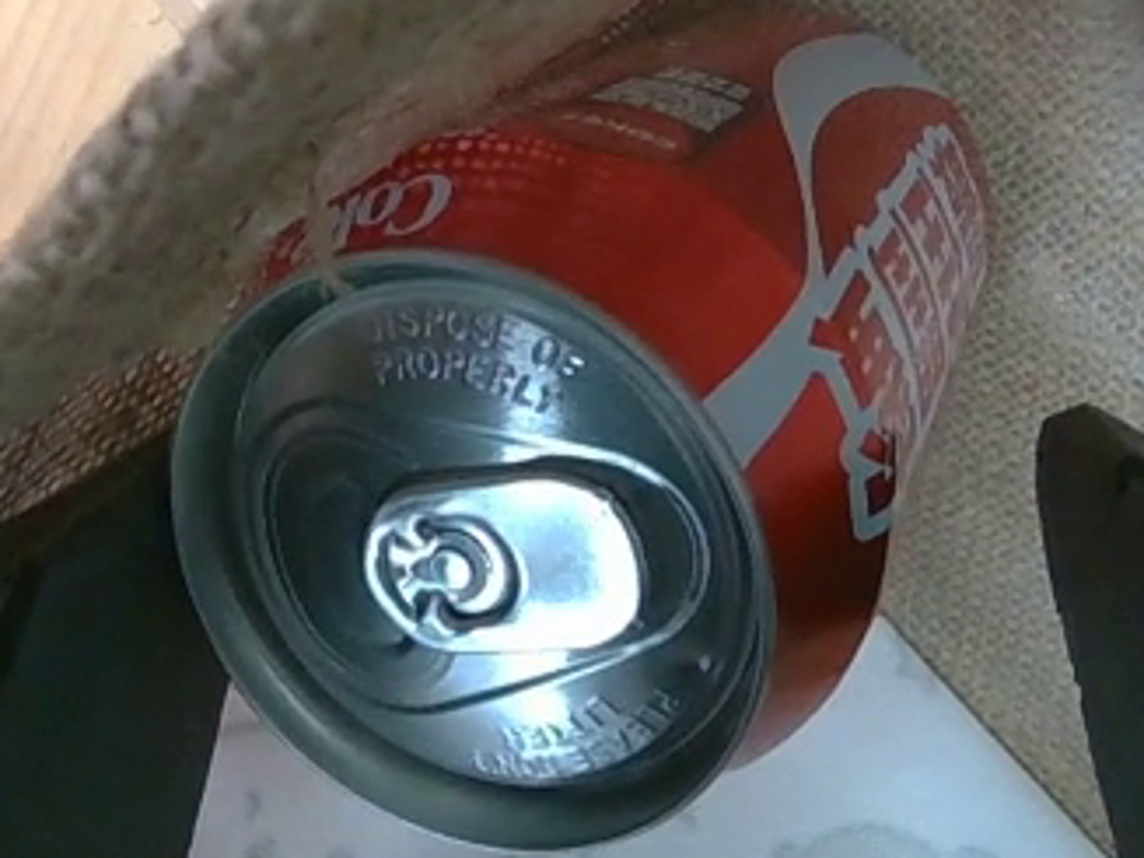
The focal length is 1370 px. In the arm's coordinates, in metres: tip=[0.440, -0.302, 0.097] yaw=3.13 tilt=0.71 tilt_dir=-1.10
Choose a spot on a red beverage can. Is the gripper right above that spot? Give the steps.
Red beverage can: at (544, 467)
Where the gripper would land: (652, 444)
Gap right in the picture ≈ 0.011 m (measured in the arm's xy plane; from this camera angle, the point appears left of the landing spot)
Gap up in the picture ≈ 0.017 m
Picture right, in the arm's axes = (cos(yaw), sin(yaw)) = (cos(3.13), sin(3.13)) = (-1.000, 0.012)
Picture up, in the arm's axes = (-sin(yaw), cos(yaw)) = (-0.012, -1.000)
Move = gap right · picture right + gap up · picture up = 0.011 · (-1.000, 0.012) + 0.017 · (-0.012, -1.000) = (-0.011, -0.017) m
Goal = tip + move = (0.440, -0.302) + (-0.011, -0.017) = (0.429, -0.319) m
Length of the move = √((-0.011)² + (-0.017)²) = 0.02025 m
Lined up (within 0.02 m)? 0.02025 ≥ 0.02, so no
